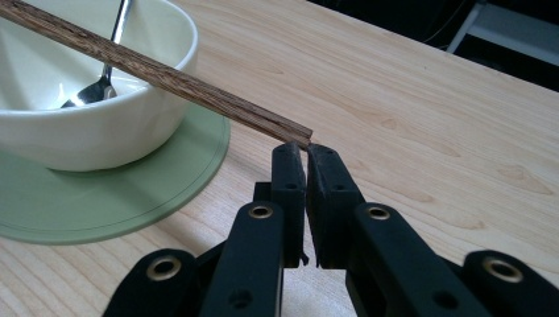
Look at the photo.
Tell me which of the spot at (367, 69) and the spot at (69, 31) is more distant from the lens.
[1] the spot at (69, 31) [2] the spot at (367, 69)
=> 2
What depth does the camera see the spot at (273, 210) at?
[1] 153 mm [2] 32 mm [3] 70 mm
=> 3
The spot at (251, 169) is less than 300 mm from camera, true?
[1] No [2] Yes
=> 2
